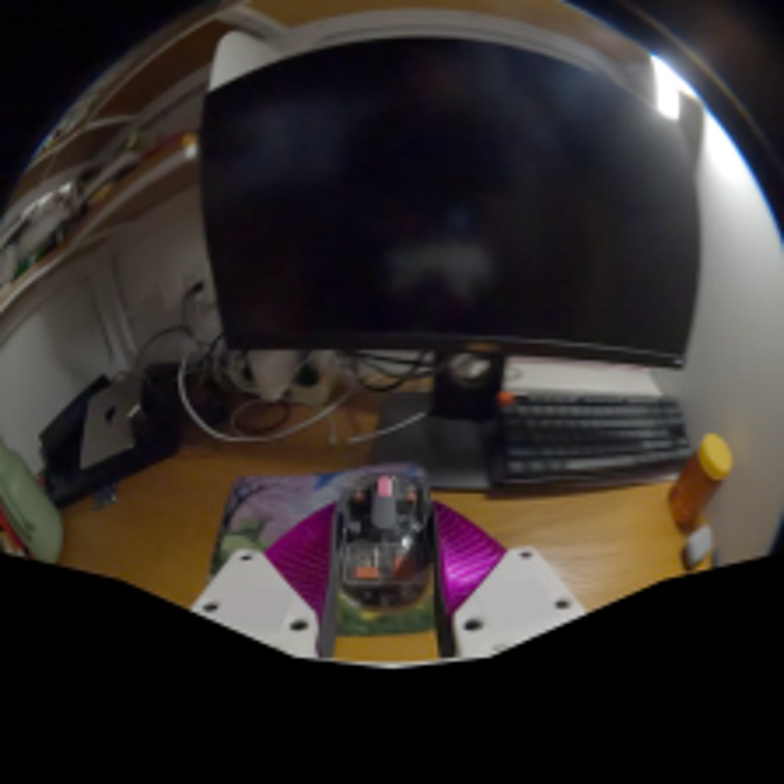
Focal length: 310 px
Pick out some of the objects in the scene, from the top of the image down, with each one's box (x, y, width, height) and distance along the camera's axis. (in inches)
- small white object: [248, 350, 53, 52]; 18.5 in
- small white object: [290, 350, 46, 56]; 21.2 in
- small white object: [504, 357, 158, 39]; 18.4 in
- black keyboard: [494, 396, 199, 90]; 13.6 in

